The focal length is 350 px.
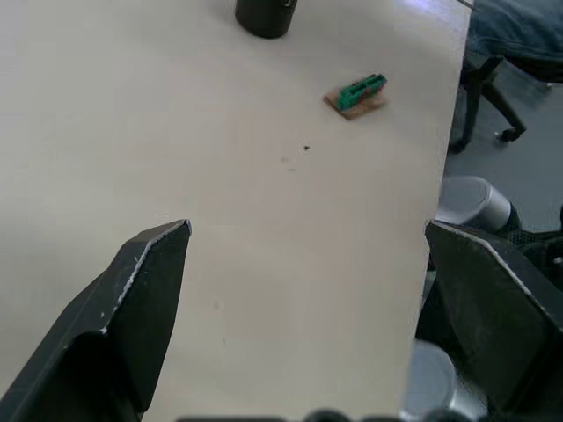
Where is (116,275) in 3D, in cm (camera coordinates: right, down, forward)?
(-3.2, 1.2, 6.7)

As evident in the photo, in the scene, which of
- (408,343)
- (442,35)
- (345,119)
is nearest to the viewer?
(408,343)

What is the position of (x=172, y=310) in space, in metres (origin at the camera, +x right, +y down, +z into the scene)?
(-0.026, 0.024, 0.082)

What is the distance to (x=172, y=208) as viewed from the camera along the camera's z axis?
0.195 meters

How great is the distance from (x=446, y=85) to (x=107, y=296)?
33.3 cm

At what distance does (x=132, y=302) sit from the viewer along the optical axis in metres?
0.064

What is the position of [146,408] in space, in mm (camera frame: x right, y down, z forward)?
(-27, 39, 68)

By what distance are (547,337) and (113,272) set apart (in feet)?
0.263

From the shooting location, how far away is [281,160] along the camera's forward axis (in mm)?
233

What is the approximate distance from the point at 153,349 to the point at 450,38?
0.405 metres

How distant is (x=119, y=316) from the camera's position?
60 mm

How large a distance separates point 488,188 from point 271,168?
31.9 cm

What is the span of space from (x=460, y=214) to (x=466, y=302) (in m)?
0.364

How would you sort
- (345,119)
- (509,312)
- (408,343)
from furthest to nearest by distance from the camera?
(345,119), (408,343), (509,312)

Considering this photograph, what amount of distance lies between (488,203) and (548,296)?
0.386 meters

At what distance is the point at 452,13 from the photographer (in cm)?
38.1

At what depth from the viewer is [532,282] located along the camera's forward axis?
0.215 ft

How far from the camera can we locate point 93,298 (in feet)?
0.206

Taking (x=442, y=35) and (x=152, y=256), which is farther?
(x=442, y=35)

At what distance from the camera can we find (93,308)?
0.061 m

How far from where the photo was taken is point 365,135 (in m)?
0.261

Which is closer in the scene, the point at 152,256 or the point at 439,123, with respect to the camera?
the point at 152,256
